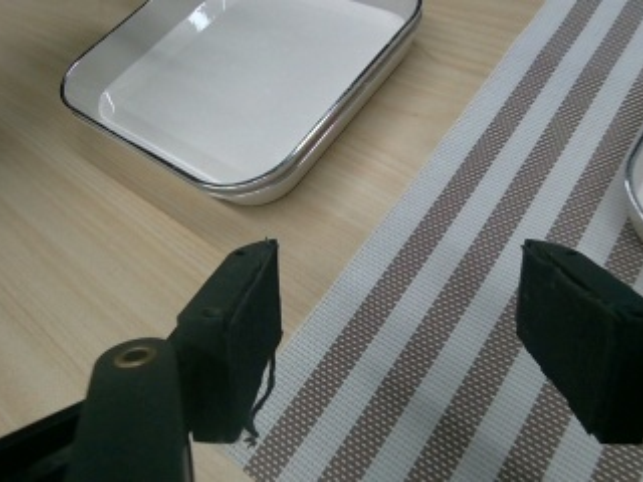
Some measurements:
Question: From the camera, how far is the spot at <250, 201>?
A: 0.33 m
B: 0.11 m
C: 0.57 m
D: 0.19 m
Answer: D

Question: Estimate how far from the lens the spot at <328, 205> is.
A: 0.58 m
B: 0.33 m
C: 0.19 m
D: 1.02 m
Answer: C

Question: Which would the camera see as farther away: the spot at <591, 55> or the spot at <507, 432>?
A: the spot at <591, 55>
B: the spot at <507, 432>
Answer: A

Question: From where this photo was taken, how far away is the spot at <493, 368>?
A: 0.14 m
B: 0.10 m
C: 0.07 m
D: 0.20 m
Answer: A

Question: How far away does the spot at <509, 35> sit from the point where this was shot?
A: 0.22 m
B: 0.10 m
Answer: A

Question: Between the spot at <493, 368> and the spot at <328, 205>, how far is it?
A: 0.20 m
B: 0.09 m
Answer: B

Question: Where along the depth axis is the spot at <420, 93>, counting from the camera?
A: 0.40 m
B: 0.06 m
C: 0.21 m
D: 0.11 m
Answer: C

